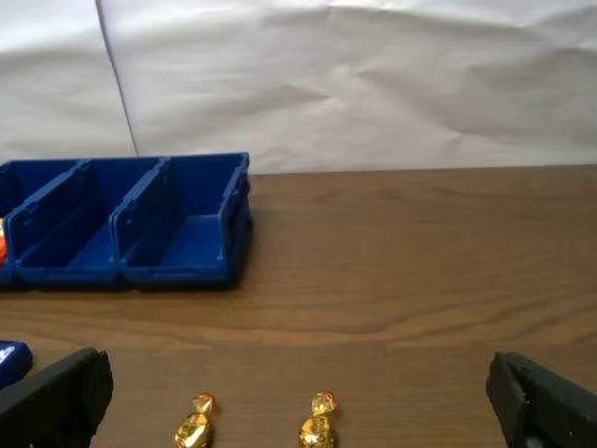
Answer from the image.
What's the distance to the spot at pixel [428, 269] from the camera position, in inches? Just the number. 15.8
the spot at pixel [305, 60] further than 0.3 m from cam yes
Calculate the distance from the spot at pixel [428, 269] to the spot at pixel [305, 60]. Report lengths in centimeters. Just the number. 31.2
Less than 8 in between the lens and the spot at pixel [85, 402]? yes
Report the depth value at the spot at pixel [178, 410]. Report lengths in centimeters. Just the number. 27.9
